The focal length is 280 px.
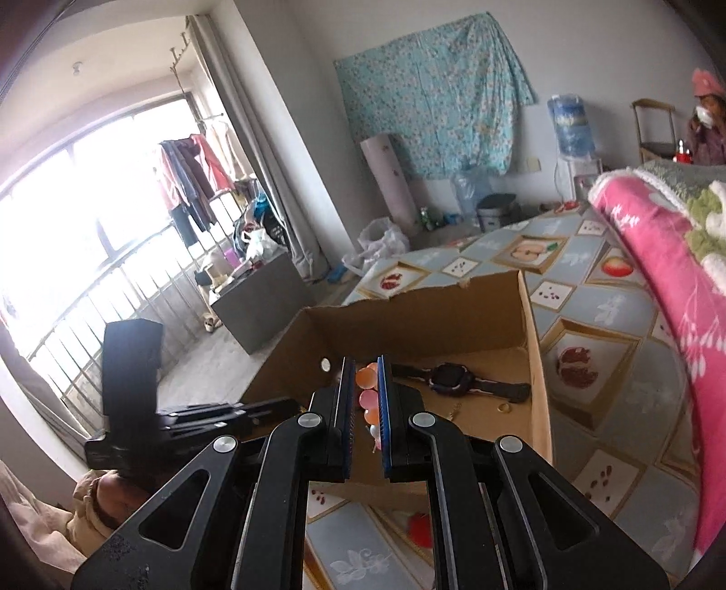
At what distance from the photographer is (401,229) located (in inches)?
78.21

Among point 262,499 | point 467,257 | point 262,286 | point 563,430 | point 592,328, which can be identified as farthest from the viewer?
point 262,286

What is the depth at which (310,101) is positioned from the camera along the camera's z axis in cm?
152.6

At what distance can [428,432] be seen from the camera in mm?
71

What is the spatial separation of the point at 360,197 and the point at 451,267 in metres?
1.565

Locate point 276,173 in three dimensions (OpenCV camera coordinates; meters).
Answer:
(-0.627, -0.831, 1.650)

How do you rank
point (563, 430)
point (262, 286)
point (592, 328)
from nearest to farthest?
point (563, 430)
point (592, 328)
point (262, 286)

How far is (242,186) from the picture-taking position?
98.94 inches

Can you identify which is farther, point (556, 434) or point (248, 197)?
point (248, 197)

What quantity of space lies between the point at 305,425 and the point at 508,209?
1642 millimetres

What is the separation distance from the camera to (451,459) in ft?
0.194

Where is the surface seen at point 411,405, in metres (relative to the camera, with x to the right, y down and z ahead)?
(0.013, 0.035, 0.087)

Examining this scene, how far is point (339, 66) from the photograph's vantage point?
1541mm

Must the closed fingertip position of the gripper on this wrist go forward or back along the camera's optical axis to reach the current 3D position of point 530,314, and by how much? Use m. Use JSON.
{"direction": "forward", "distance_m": 0.084}

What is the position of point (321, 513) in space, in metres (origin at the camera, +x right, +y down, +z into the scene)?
(-0.054, 0.235, 0.234)

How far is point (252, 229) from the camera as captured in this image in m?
1.922

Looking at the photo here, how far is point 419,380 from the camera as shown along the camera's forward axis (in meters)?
0.343

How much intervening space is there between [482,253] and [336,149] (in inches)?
63.20

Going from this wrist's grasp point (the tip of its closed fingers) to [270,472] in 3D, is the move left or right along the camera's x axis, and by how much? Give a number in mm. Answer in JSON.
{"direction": "left", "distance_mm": 25}

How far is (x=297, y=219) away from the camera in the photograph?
1.828 metres

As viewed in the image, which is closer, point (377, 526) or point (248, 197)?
point (377, 526)

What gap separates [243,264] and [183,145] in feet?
4.057

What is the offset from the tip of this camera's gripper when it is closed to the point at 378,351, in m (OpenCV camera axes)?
(0.010, 0.040, 0.270)

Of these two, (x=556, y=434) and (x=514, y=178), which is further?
(x=514, y=178)

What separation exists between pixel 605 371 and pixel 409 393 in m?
0.277

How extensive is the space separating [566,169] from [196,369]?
283.3 centimetres

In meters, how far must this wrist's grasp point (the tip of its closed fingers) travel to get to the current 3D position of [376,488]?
0.084
